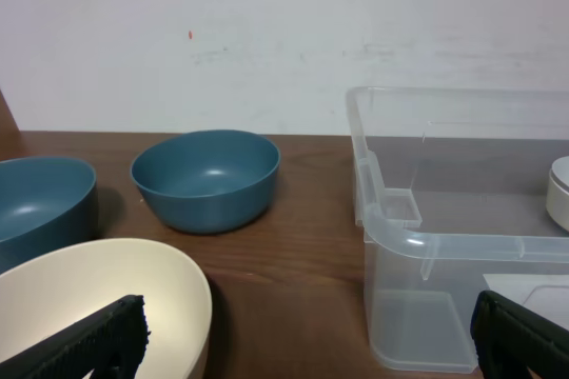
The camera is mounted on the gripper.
In this wrist-cam shot, is the container at column 438, row 247 right of the fingers? Reply YES or NO. -> YES.
Along the tool's pointing axis, how far past the tip is the container at column 438, row 247? Use cm. -> 7 cm.
